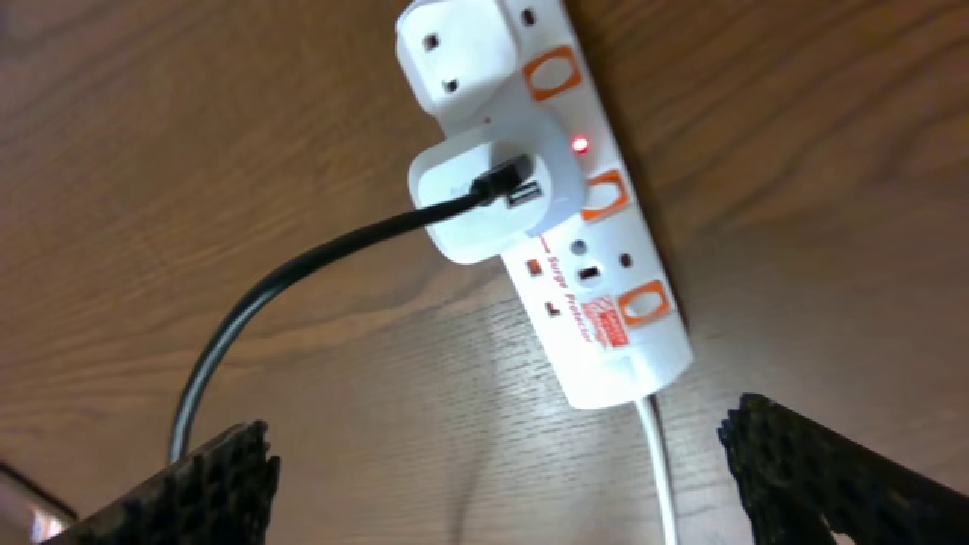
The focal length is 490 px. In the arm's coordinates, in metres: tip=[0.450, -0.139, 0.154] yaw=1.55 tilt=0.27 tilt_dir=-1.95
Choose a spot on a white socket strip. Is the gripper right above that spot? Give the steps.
White socket strip: pixel (500, 68)
Going straight down, the gripper lands at: (559, 250)
Gap right in the image ≈ -0.027 m
Gap up in the image ≈ 0.076 m
Image right, in the arm's axes = (cos(yaw), sin(yaw)) = (cos(1.55), sin(1.55)) = (0.021, 1.000)
Image up, in the arm's axes = (-sin(yaw), cos(yaw)) = (-1.000, 0.021)
Move = gap right × image right + gap up × image up = -0.027 × (0.021, 1.000) + 0.076 × (-1.000, 0.021) = (-0.077, -0.025) m
New position = tip + move = (0.450, -0.139) + (-0.077, -0.025) = (0.373, -0.164) m
Length of the move = √((-0.077)² + (-0.025)²) = 0.081 m
Lined up (within 0.02 m)? 0.081 ≥ 0.02, so no
